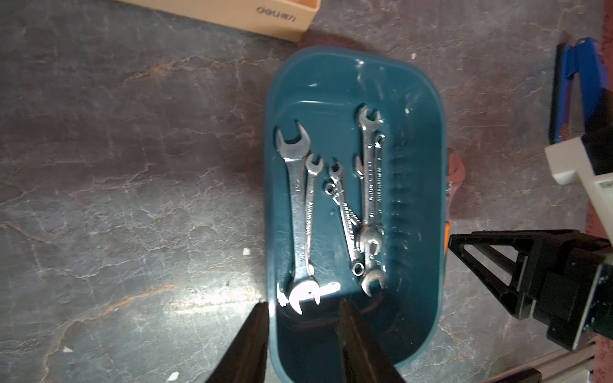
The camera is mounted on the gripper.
The storage box seen at (282, 19): how far in front of the fingers, along the direction the hand points? Roughly is fine.
156 mm

Robot, is the medium open-end wrench seen at (305, 286) under 220 mm from your finger tips? Yes or no?
Yes

left/right distance from the fingertips to the storage box seen at (282, 19)
Roughly is fine.
18 mm to the left

Operator question: how far should I jog the arm left/right and up/down to center on the smaller open-end wrench seen at (314, 169)? Roughly is fine.
10 mm to the right, 7 mm up

Looking at this wrist-camera photo, should the end effector go up or down to be pointed right at the storage box seen at (282, 19)?
Up

Along the gripper's pointing direction, how far is the fingertip plane from the smaller open-end wrench seen at (314, 169)? Roughly is fine.
140 mm

